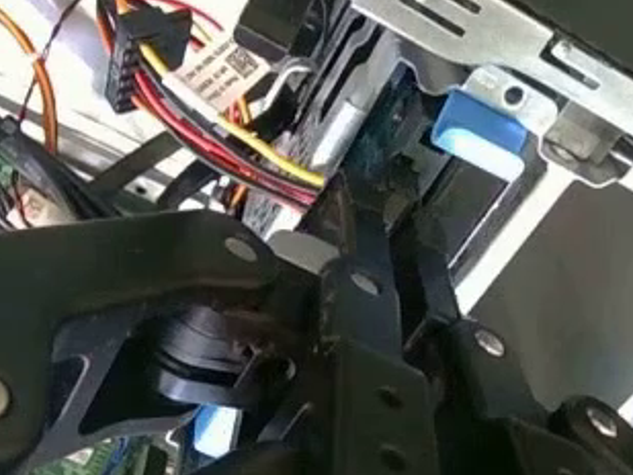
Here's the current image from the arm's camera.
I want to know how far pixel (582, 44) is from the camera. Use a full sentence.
From where the picture was taken, pixel (582, 44) is about 0.127 metres away.
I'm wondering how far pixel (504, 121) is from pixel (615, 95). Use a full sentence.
Measured point to point, pixel (615, 95) and pixel (504, 121) are 0.021 metres apart.
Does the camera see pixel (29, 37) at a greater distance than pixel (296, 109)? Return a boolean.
True
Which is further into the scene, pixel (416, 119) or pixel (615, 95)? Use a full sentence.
Measured from the camera, the farther of pixel (416, 119) and pixel (615, 95) is pixel (416, 119).
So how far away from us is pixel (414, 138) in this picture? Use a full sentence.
From where the picture was taken, pixel (414, 138) is about 0.151 metres away.
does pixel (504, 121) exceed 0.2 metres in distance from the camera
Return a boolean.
False
